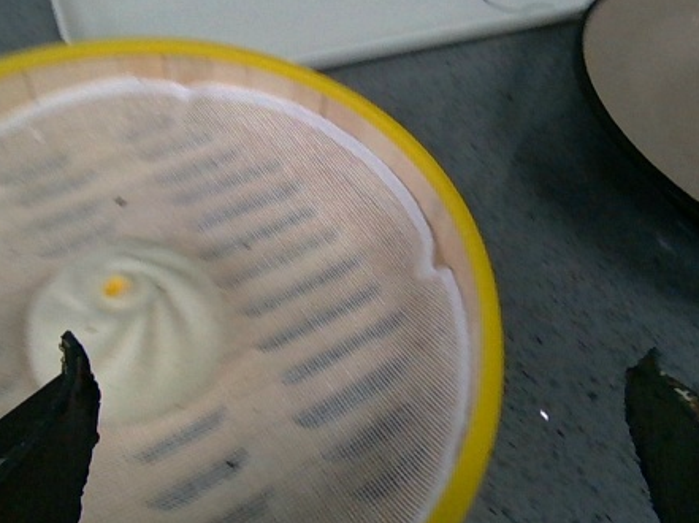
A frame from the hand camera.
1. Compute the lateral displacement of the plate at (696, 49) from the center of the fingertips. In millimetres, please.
right by 205 millimetres
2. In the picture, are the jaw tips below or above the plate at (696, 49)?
below
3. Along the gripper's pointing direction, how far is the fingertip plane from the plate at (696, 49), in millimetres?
about 268 millimetres
